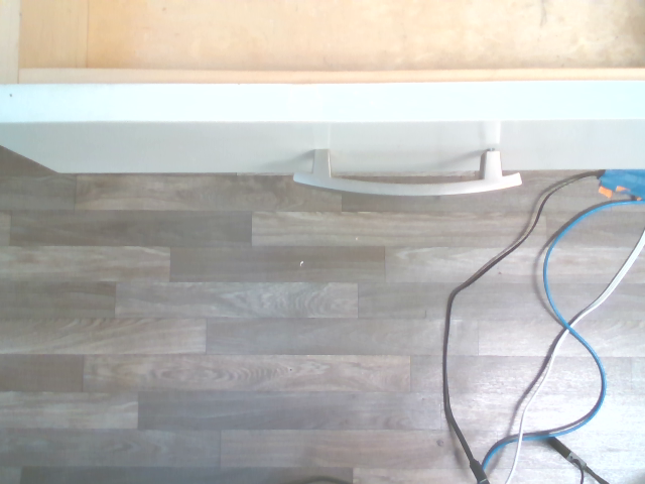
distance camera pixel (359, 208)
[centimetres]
113.7
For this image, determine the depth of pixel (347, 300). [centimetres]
112.5
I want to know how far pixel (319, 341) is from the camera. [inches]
44.1
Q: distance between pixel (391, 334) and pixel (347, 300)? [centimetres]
10.1
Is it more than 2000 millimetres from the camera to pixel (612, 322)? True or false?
False.
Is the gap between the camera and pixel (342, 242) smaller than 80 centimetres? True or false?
False.
